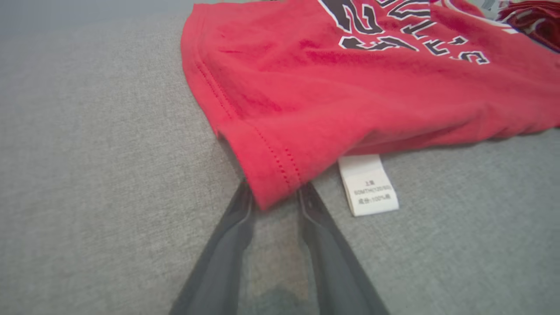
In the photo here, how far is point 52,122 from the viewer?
12.1 cm

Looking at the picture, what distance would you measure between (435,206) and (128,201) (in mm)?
148

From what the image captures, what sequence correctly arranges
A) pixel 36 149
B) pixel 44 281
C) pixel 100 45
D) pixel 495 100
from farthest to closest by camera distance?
pixel 100 45 > pixel 495 100 > pixel 36 149 > pixel 44 281

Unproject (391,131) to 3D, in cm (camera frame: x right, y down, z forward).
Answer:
(5.5, -1.0, 10.6)

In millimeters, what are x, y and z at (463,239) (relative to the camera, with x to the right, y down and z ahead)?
(89, 42, 103)

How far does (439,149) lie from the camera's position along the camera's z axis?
0.13 meters

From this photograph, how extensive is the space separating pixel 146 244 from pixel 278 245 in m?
0.05

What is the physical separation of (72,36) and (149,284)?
0.25 m

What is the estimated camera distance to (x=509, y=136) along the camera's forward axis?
14.0 cm

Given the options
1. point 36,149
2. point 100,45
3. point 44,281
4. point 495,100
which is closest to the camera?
point 44,281

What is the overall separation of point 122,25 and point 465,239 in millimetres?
330

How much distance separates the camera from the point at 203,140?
0.390 feet

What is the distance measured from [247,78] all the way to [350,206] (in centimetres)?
9.3

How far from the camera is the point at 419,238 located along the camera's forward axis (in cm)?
10.0

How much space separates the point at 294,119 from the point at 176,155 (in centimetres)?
6.3

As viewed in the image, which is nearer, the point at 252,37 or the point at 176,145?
the point at 176,145

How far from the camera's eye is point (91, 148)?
0.11m

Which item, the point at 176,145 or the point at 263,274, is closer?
the point at 263,274

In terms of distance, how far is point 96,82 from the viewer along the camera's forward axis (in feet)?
0.48

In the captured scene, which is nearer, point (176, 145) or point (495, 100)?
point (176, 145)

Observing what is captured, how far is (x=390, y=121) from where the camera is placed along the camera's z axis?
4.17 inches

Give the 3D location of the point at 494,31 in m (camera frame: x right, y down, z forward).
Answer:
(0.206, -0.117, 0.196)

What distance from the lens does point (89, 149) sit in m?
0.11
